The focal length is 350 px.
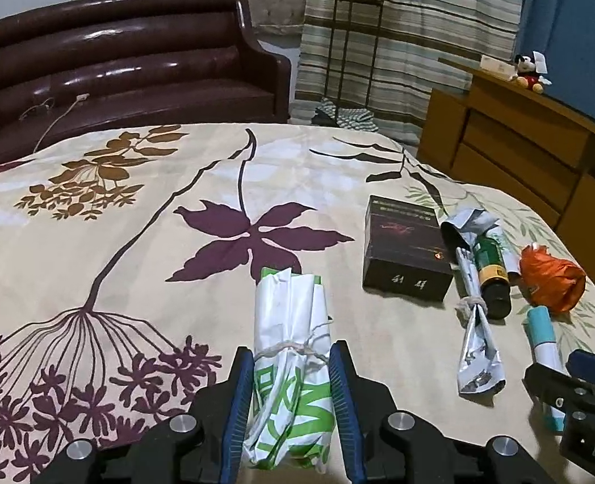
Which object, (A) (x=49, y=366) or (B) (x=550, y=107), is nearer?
(A) (x=49, y=366)

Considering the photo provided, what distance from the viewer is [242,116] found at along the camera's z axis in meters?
1.73

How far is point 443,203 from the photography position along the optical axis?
0.33 meters

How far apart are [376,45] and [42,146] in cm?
187.9

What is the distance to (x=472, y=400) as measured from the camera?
153 mm

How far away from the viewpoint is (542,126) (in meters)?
1.09

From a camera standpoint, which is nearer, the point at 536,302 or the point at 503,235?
the point at 536,302

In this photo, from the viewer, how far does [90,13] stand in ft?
4.64

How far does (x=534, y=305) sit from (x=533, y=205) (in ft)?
4.33

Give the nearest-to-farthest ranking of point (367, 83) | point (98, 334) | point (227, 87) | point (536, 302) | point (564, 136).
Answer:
point (98, 334)
point (536, 302)
point (564, 136)
point (227, 87)
point (367, 83)

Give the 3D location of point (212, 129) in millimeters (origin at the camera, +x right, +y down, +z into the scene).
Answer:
(-121, -163, 476)

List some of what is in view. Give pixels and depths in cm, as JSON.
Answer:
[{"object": "floral bedspread", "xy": [59, 258], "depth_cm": 20.2}, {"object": "dark leather sofa", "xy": [116, 71], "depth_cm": 158.6}, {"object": "rolled white-and-green plastic bag", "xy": [292, 400], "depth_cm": 10.0}, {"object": "wooden cabinet", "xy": [541, 156], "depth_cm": 114.5}]

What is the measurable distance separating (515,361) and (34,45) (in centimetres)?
228.5

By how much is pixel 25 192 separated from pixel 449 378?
15.59 inches

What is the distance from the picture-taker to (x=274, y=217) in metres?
0.26

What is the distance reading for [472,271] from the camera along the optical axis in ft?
0.72

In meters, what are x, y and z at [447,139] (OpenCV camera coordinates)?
(0.797, -0.559, 1.691)

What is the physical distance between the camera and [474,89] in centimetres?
139.9
